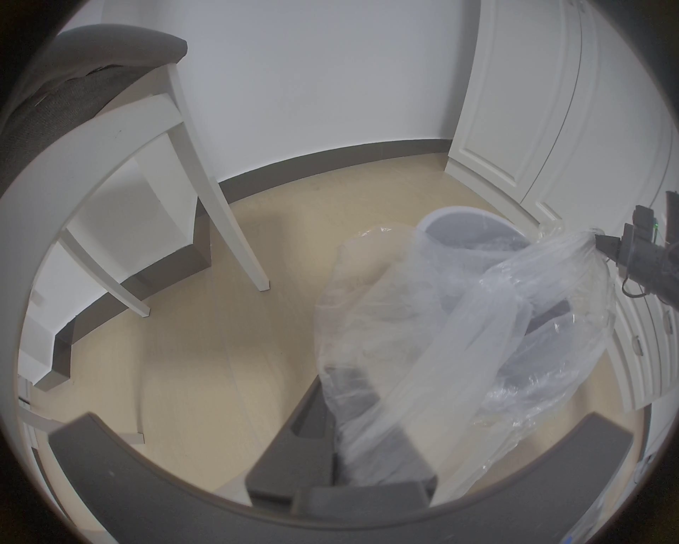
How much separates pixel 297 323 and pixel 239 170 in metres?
0.562

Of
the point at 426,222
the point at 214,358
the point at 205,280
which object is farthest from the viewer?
the point at 205,280

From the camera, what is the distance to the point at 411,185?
68.0 centimetres

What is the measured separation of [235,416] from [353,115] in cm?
96.5

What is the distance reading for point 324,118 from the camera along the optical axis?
54.3 centimetres

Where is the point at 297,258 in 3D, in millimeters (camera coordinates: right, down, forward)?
(-105, -35, 463)

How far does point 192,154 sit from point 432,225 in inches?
11.03

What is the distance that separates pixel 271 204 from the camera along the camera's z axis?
59.8 cm

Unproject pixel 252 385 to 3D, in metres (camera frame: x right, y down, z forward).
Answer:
(-0.164, 0.215, 0.294)

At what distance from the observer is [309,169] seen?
679mm

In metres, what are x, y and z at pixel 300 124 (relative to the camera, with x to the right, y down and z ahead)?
(-0.134, -0.515, 0.528)

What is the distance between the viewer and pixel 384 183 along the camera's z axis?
0.675m

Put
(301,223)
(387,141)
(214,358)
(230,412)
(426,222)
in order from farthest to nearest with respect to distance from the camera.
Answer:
(387,141)
(301,223)
(214,358)
(230,412)
(426,222)

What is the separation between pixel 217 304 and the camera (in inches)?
15.22

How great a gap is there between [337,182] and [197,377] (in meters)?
0.745

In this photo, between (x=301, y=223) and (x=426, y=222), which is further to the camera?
(x=301, y=223)

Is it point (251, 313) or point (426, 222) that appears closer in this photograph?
point (426, 222)

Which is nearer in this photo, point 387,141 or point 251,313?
point 251,313

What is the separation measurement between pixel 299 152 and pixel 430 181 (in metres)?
0.561

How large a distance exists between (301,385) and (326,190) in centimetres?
61.4

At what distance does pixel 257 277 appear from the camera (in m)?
0.365

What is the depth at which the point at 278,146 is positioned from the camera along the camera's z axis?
553 mm

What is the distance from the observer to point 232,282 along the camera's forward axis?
1.381ft
